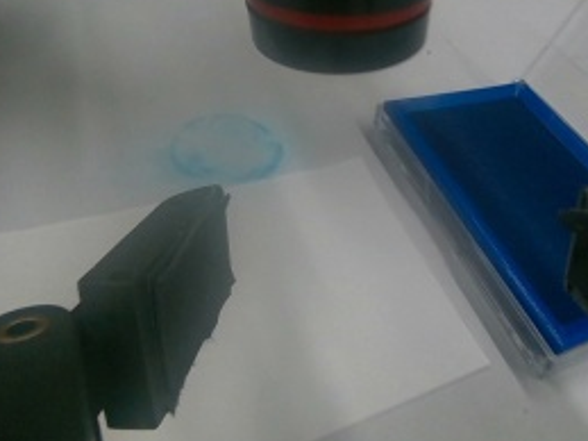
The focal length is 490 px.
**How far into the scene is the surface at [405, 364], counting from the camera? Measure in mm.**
160mm

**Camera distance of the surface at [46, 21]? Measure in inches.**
11.3in

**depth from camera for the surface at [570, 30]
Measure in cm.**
22.5cm

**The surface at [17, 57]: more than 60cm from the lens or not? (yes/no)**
No

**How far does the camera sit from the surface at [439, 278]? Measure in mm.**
182mm

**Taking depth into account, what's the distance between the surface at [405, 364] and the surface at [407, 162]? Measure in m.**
0.092m

